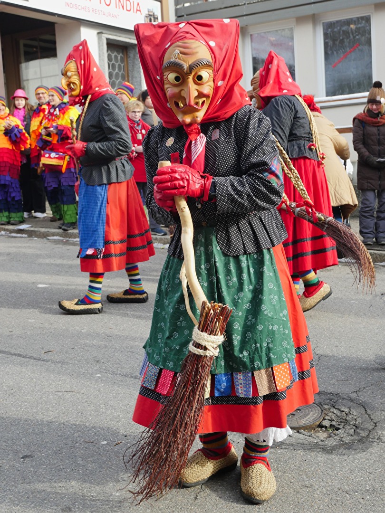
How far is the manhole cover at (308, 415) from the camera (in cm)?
335.7
